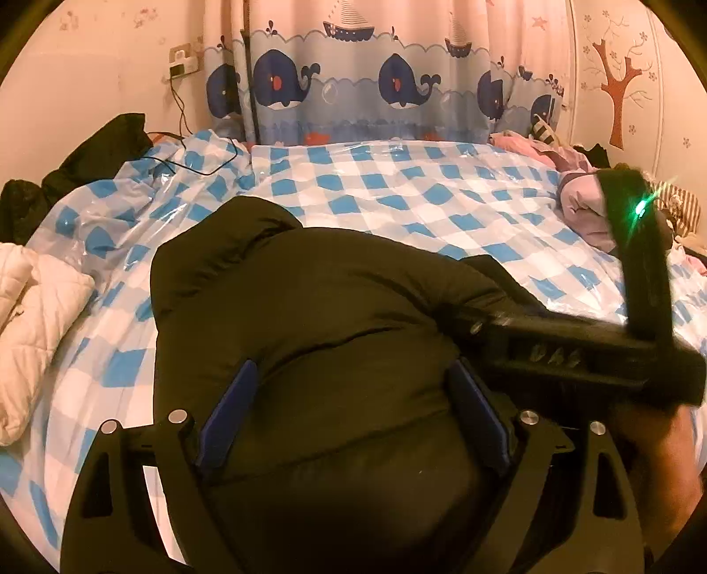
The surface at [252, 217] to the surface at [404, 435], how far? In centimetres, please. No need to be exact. 16
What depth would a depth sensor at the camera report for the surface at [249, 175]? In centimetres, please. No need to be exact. 63
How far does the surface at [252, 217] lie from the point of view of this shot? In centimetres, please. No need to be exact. 17
